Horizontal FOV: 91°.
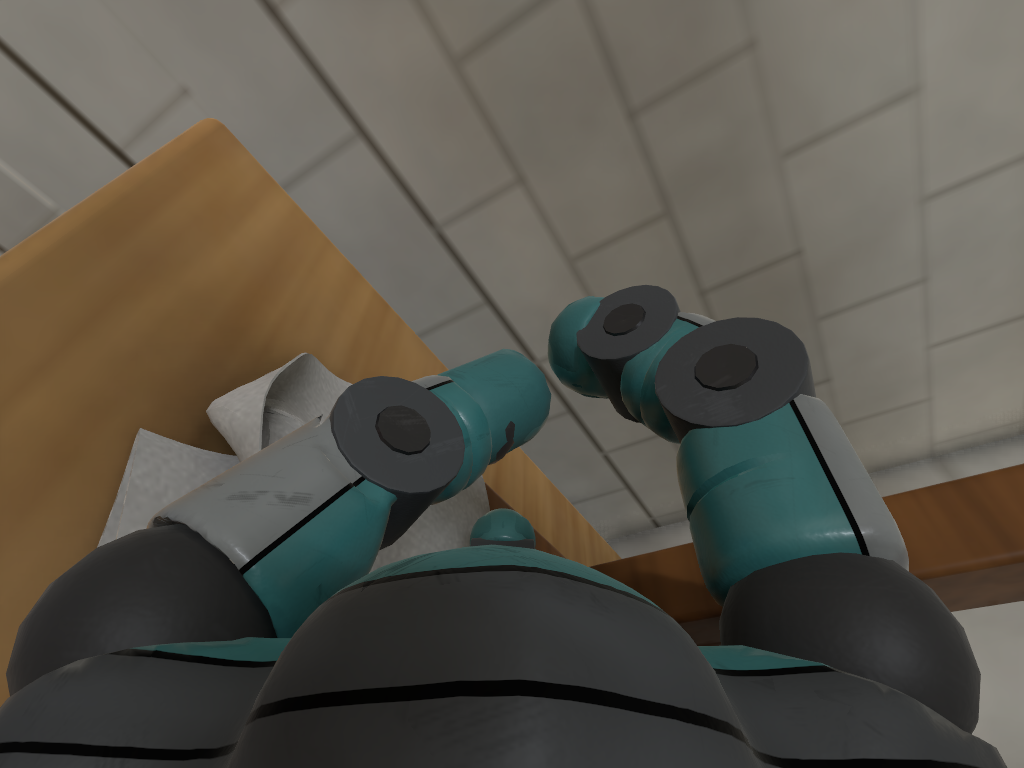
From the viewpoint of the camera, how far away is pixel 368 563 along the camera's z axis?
7.1 cm

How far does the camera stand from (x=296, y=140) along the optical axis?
324mm

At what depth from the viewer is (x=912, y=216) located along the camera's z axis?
34.8 cm

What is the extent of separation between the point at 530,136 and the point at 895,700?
33.1 cm

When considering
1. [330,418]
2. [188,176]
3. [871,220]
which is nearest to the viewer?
[330,418]

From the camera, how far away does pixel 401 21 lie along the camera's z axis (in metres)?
0.278

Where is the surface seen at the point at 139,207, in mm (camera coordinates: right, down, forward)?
(-121, -57, 163)

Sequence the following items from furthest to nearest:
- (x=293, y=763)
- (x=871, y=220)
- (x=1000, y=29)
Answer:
(x=871, y=220) > (x=1000, y=29) > (x=293, y=763)

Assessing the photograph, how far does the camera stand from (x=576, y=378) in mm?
108

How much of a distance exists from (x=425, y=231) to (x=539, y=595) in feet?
1.190

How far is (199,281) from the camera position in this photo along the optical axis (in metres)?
0.173

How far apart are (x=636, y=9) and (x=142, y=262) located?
0.272 metres

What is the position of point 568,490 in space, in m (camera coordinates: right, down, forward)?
(0.066, 0.125, 0.590)

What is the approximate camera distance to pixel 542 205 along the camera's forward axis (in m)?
0.350

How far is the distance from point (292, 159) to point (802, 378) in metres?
0.353

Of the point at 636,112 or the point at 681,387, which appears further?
the point at 636,112

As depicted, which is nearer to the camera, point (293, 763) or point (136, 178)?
point (293, 763)

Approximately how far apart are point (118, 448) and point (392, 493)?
104 mm

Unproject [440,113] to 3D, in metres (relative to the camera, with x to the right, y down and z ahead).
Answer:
(-0.044, -0.167, 0.310)

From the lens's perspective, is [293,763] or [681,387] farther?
[681,387]

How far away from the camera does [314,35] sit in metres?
0.284

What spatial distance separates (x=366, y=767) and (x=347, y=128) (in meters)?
0.357

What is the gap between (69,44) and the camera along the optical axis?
11.42 inches
